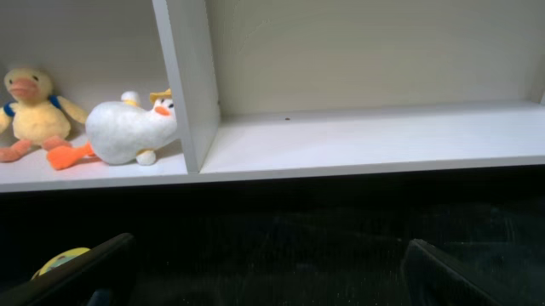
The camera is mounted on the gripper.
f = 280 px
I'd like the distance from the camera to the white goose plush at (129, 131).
That's 31.4 cm.

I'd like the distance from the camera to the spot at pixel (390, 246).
That's 31.6 cm.

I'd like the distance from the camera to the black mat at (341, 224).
That's 35.3 cm.

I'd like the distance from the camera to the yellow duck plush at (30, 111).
That's 37.8 cm.

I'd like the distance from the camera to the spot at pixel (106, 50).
That's 39.6 cm.

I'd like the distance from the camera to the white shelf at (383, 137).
That's 36.6 cm.

